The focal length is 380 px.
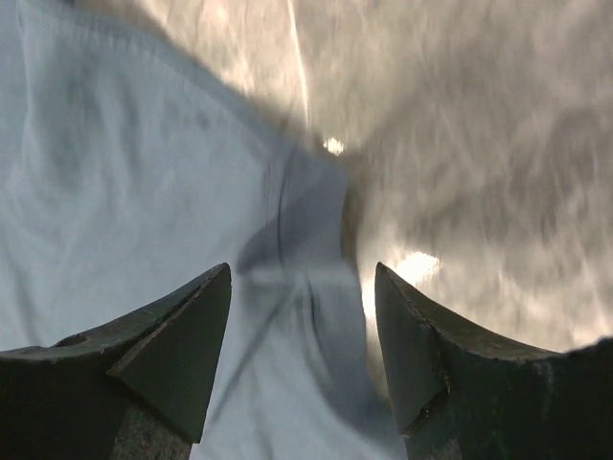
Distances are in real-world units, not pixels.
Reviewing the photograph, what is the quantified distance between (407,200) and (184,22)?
0.12 metres

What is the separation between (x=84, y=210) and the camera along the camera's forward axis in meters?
0.22

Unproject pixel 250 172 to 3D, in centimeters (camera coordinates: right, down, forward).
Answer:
(-3.0, -2.6, 17.4)

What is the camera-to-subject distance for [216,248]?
0.20 meters

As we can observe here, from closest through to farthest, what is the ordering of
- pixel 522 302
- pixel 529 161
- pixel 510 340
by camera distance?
pixel 510 340 < pixel 529 161 < pixel 522 302

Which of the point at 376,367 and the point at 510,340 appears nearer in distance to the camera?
the point at 510,340

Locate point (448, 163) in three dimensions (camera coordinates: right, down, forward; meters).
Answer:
(0.051, -0.025, 0.144)

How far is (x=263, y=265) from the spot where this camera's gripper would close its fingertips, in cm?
4.7

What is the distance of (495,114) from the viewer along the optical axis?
13.2 cm

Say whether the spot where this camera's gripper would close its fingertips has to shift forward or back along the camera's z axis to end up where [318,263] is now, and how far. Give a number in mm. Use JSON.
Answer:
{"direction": "forward", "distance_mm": 31}

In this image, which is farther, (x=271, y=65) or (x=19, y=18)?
(x=19, y=18)

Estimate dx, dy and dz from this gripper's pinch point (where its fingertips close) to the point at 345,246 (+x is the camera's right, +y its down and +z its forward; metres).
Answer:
(0.019, -0.010, 0.023)

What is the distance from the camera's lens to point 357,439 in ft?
0.69

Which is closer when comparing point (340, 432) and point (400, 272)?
point (400, 272)

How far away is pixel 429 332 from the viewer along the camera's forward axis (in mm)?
82

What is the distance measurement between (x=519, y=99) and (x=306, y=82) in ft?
0.26

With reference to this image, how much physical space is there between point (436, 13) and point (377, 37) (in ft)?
0.07

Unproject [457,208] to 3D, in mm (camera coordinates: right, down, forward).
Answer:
(57, -8, 149)

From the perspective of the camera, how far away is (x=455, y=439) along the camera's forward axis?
0.07 m

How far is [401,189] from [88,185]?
0.575 ft

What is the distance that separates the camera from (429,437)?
3.06 inches

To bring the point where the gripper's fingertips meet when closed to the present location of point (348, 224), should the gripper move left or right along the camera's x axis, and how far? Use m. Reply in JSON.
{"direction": "right", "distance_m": 0.020}

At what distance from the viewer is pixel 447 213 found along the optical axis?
15.1 centimetres

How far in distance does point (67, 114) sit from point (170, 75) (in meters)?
0.07

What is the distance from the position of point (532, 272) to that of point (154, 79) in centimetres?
18.4

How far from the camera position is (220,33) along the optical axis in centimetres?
15.5

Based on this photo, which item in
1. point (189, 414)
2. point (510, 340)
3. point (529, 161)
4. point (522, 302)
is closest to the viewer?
point (510, 340)
